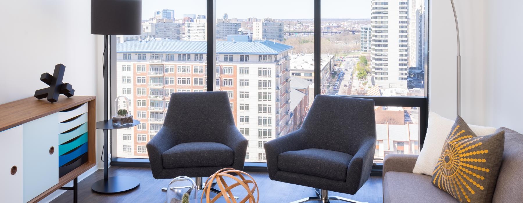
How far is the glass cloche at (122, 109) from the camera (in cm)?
374.6
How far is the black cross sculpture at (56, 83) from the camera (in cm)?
328.9
